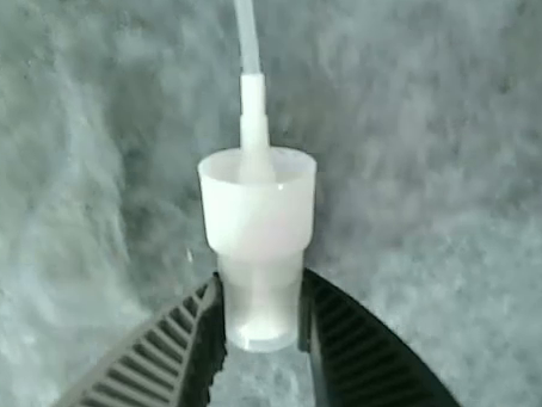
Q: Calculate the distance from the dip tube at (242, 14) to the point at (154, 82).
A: 2.3 cm
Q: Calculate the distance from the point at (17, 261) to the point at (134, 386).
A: 5.8 cm
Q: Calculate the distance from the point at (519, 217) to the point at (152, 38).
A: 8.9 cm
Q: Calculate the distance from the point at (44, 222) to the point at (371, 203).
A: 7.7 cm
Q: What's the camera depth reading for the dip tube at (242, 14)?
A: 11.0 cm
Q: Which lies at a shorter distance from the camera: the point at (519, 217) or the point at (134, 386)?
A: The point at (134, 386)
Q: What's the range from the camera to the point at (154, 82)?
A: 11.6 cm
